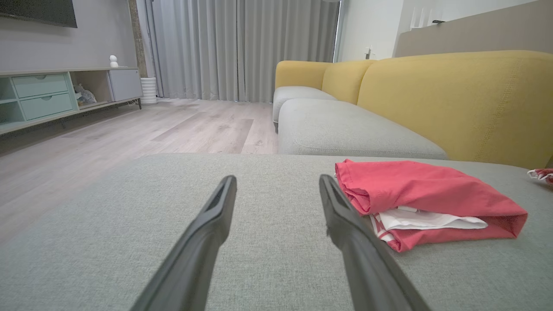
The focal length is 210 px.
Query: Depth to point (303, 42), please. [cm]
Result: About 323 cm
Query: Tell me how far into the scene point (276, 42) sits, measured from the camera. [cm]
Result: About 322 cm
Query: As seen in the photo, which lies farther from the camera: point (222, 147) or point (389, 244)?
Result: Point (222, 147)
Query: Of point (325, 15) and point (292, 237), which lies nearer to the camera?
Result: Point (292, 237)
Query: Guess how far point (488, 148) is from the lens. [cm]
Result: About 64 cm
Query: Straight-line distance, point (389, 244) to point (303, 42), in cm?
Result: About 360 cm
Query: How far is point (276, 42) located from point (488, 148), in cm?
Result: About 324 cm
